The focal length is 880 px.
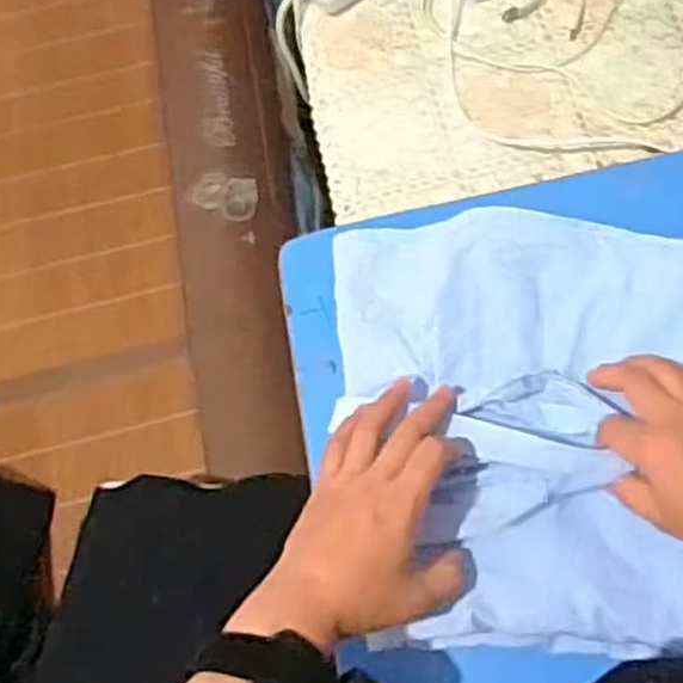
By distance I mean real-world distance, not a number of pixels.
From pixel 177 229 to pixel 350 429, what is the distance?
61.4 centimetres

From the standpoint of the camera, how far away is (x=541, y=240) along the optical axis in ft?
1.96

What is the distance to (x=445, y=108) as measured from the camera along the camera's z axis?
27.95 inches

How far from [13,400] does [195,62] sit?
1.567 feet

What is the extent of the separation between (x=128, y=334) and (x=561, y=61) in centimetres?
59.6

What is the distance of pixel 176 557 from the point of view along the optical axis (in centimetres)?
88.9

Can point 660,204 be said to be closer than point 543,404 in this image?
No

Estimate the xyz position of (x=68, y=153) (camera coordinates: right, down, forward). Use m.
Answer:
(-0.344, -0.242, 1.148)

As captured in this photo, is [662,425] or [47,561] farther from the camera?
[47,561]

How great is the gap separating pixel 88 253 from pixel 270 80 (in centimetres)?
32.7

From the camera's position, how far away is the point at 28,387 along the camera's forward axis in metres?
1.05

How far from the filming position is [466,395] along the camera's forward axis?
57.4cm

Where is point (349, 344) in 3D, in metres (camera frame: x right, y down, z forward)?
(0.006, 0.001, 0.618)

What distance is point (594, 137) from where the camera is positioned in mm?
671

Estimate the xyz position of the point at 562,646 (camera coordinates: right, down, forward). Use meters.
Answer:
(0.136, 0.183, 0.551)

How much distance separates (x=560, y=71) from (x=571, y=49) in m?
0.02

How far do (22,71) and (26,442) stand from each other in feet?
1.69

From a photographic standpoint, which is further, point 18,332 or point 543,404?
point 18,332

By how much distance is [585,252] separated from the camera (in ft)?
1.94

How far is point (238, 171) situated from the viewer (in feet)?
3.65

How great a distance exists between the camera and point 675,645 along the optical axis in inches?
20.47

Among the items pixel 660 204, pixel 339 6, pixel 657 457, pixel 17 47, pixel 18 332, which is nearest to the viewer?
pixel 657 457

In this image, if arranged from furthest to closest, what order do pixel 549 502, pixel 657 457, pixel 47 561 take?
pixel 47 561, pixel 549 502, pixel 657 457
